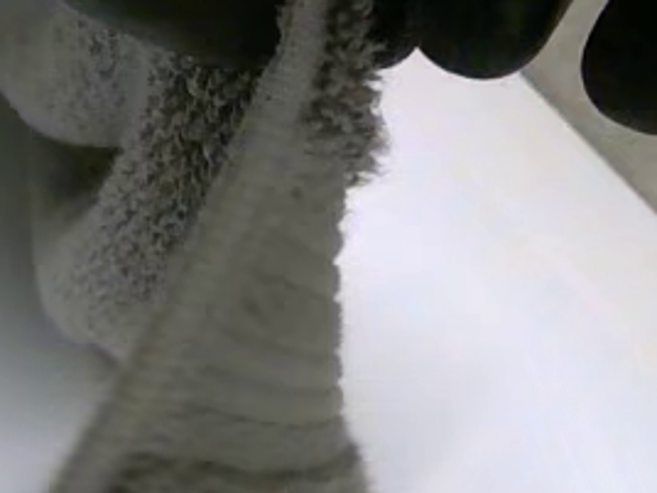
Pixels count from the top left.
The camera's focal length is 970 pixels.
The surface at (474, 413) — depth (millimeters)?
Approximately 486 mm.

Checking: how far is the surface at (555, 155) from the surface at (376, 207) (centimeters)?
20.4 cm or so.

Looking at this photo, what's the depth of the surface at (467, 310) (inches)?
Approximately 20.9 in.

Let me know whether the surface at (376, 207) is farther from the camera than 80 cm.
No.

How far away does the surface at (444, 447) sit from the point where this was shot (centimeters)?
Maybe 46.2 cm.

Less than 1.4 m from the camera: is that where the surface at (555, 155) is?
Yes.

